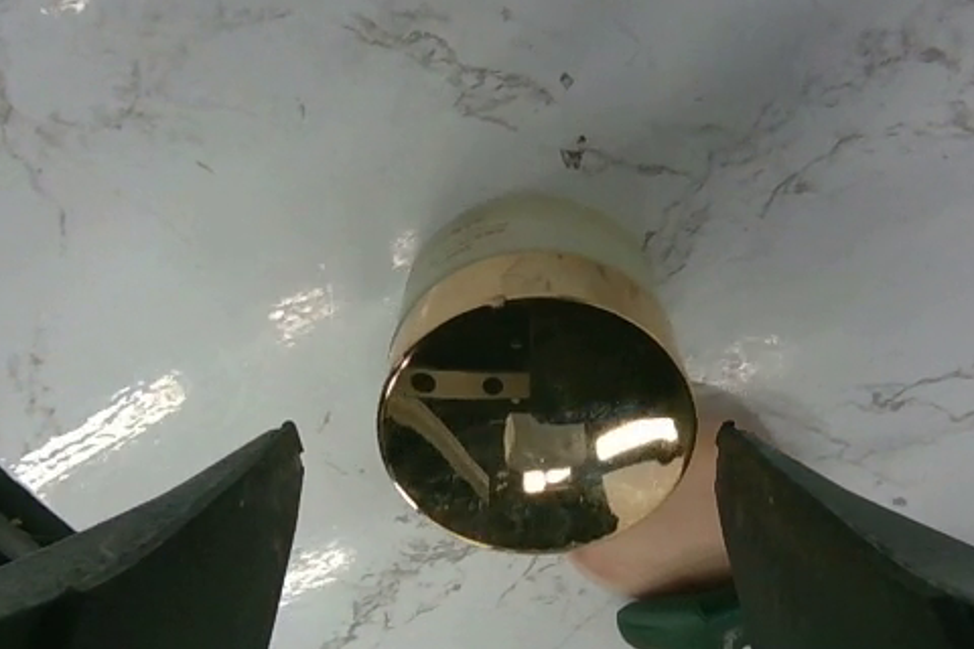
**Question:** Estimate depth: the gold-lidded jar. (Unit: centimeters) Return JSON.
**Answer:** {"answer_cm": 13.3}

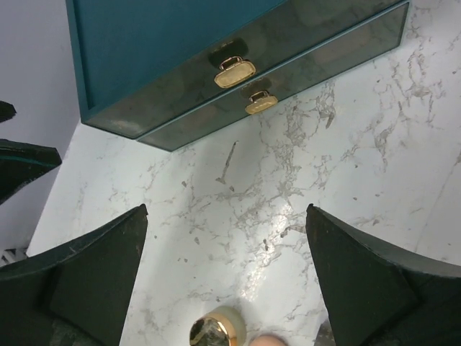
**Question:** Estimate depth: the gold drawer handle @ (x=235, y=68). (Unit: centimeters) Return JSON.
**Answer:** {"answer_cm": 26.1}

